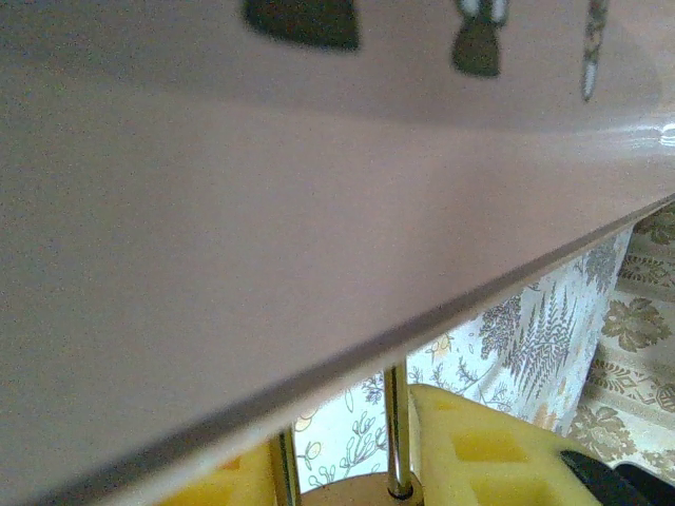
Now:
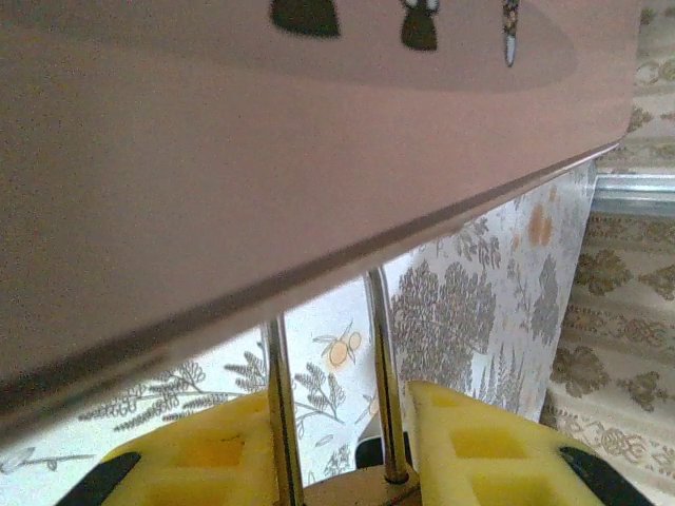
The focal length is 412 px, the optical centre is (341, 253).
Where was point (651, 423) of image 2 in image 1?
out of view
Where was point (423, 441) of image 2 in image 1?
on the gripper
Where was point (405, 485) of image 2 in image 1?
on the gripper
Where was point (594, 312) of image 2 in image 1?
[655, 262]
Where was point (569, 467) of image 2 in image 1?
on the gripper
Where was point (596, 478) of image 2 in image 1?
on the gripper
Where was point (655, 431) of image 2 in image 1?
out of view
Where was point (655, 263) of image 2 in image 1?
out of view
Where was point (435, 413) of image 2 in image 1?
on the gripper
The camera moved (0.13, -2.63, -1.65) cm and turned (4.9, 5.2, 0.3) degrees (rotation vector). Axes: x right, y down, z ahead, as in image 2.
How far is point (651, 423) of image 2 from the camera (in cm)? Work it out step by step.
Same point in image 1: out of view, so can't triangulate
Estimated depth ~ 47.9 cm
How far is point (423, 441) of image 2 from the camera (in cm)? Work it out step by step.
Same point in image 1: it moves with the camera, so can't triangulate
Estimated depth ~ 6.7 cm
